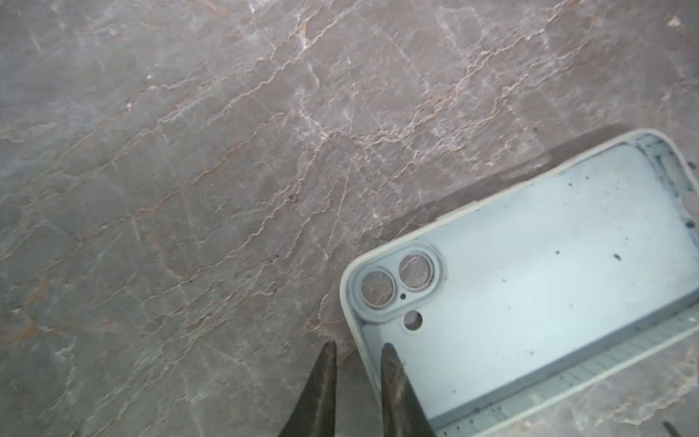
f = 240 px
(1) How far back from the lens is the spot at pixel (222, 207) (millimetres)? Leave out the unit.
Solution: 111
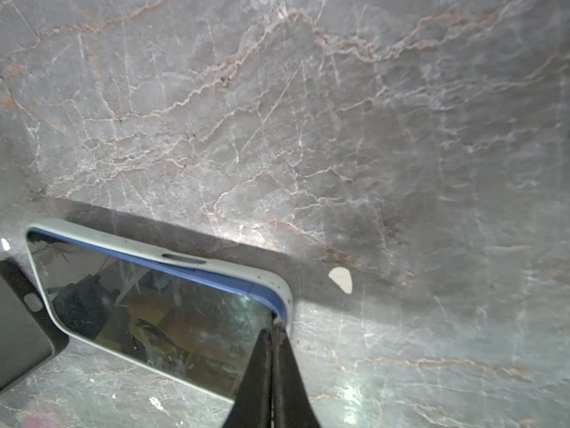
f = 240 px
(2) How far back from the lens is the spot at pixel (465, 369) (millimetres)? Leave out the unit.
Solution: 107
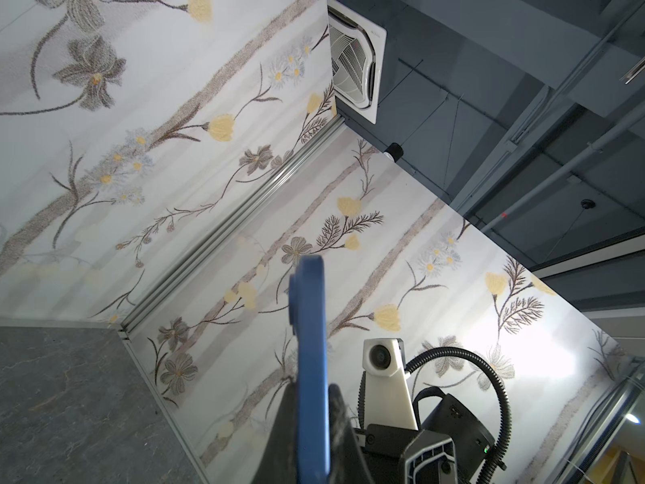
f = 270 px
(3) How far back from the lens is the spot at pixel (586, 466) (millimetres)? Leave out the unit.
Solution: 625
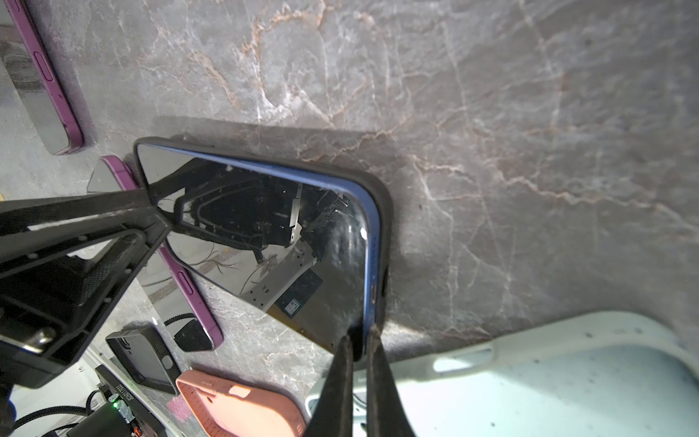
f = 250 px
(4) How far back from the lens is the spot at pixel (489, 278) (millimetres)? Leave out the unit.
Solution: 80
